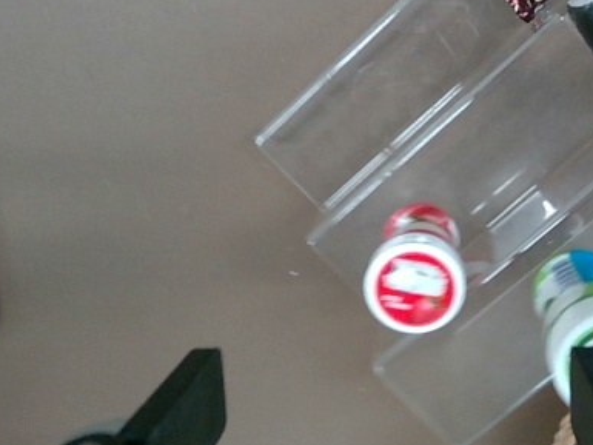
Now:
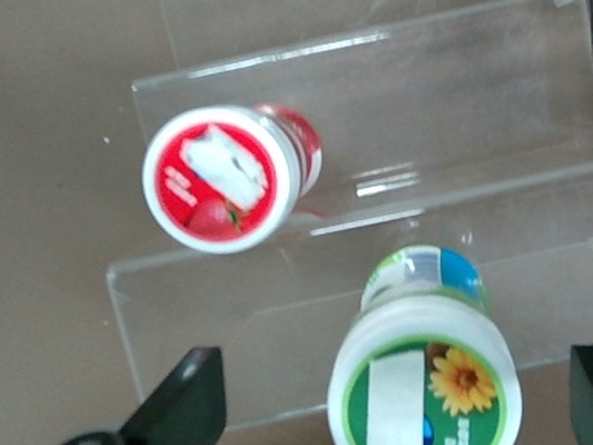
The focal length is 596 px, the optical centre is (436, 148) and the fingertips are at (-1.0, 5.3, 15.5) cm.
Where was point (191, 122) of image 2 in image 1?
[381, 263]
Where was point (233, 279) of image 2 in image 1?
[451, 335]
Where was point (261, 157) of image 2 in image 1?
[432, 261]
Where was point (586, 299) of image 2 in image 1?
out of view
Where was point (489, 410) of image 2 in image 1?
out of view
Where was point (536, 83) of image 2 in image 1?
[569, 94]
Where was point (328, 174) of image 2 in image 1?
[464, 230]
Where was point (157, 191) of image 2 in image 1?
[383, 311]
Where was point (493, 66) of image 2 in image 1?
[534, 102]
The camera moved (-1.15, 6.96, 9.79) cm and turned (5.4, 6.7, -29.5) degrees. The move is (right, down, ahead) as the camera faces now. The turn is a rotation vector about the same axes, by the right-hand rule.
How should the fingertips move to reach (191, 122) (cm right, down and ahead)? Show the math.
In image 1: (381, 263)
Lens distortion: small
Corrected for the turn = (381, 263) rotated by (-5.4, -6.7, 29.5) degrees = (244, 261)
Parallax in y = 261 - 122 = 139 px
Pixels from centre = 261 - 148 = 113 px
Depth = (focal length × move down - pixels from centre × move ahead) / parallax = (596 × 6.96 - 113 × 9.79) / 139 = (4148.16 - 1106.27) / 139 = 3041.89 / 139 = 21.9 cm
Right of the camera = (x - centre x) × depth / focal length = (191 - 436) × 21.9 / 596 = -9.0 cm
Down from the camera = (y - centre y) × depth / focal length = (122 - 148) × 21.9 / 596 = -1.0 cm
From the fingertips = (right, down, depth) - fingertips = (-9.0, -1.0, 21.9) - (-1.0, 5.3, 15.5) = (-8.0, -6.3, 6.4) cm
Would the fingertips close on that exact spot? no
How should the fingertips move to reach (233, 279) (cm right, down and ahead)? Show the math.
In image 1: (451, 335)
Lens distortion: small
Corrected for the turn = (451, 335) rotated by (-5.4, -6.7, 29.5) degrees = (270, 363)
Parallax in y = 363 - 279 = 84 px
Pixels from centre = 363 - 148 = 215 px
Depth = (focal length × move down - pixels from centre × move ahead) / parallax = (596 × 6.96 - 215 × 9.79) / 84 = (4148.16 - 2104.85) / 84 = 2043.31 / 84 = 24.3 cm
Right of the camera = (x - centre x) × depth / focal length = (233 - 436) × 24.3 / 596 = -8.3 cm
Down from the camera = (y - centre y) × depth / focal length = (279 - 148) × 24.3 / 596 = 5.3 cm
From the fingertips = (right, down, depth) - fingertips = (-8.3, 5.3, 24.3) - (-1.0, 5.3, 15.5) = (-7.3, 0.0, 8.8) cm
Would the fingertips close on that exact spot? no
